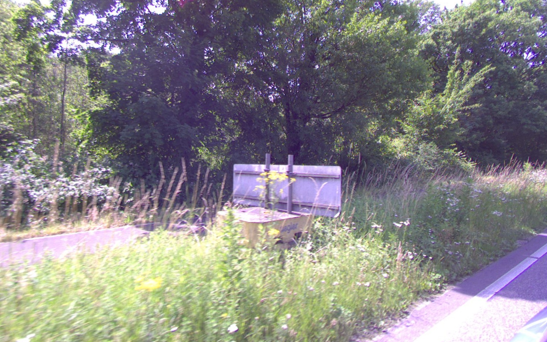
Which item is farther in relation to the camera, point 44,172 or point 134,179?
point 134,179

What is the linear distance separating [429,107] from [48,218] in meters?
22.2

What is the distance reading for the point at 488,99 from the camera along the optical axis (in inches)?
1131

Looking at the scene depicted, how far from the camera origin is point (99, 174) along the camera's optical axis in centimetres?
881

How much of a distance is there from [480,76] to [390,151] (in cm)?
733

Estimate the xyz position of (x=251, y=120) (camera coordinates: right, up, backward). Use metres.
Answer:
(-0.90, 1.95, -14.55)

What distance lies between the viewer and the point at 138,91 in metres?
10.8

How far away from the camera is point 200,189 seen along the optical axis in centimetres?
1120

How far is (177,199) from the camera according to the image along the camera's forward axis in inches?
422

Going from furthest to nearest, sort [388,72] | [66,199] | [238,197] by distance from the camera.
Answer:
1. [388,72]
2. [66,199]
3. [238,197]

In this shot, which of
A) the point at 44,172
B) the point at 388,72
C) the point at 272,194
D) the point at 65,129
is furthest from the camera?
the point at 65,129

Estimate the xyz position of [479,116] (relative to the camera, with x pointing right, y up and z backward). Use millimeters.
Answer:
(18268, 4780, -34303)

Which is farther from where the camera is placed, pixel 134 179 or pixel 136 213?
pixel 134 179

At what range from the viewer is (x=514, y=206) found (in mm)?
8889

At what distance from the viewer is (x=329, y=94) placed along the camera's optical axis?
47.6ft

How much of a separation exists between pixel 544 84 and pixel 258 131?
99.6ft

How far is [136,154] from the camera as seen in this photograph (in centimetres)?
1068

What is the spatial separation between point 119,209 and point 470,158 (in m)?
29.0

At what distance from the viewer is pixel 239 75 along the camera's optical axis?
13.0 meters

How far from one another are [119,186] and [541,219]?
1000cm

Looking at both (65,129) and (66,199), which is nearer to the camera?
(66,199)

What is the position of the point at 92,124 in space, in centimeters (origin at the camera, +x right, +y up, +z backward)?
(-656, 162, -1253)

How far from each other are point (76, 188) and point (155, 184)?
2224 millimetres
